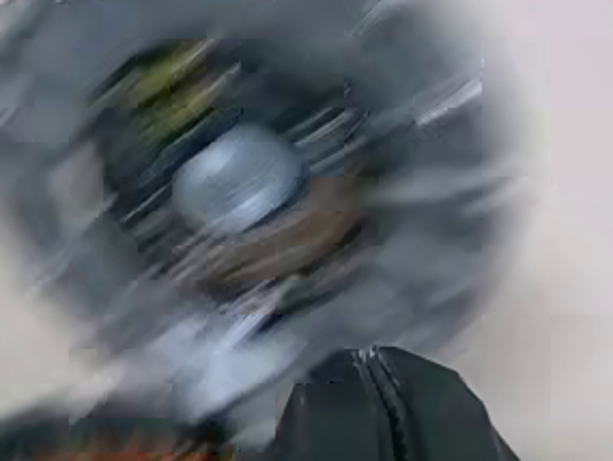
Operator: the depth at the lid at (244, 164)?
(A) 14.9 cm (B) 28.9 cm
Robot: A
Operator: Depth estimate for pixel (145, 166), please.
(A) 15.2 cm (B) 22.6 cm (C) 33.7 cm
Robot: A
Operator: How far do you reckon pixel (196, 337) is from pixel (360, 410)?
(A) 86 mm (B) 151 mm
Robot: A
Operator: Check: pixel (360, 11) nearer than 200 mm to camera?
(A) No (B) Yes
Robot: B
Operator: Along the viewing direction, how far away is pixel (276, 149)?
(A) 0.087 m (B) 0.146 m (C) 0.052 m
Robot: B
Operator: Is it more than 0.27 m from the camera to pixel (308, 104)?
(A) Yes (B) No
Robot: B
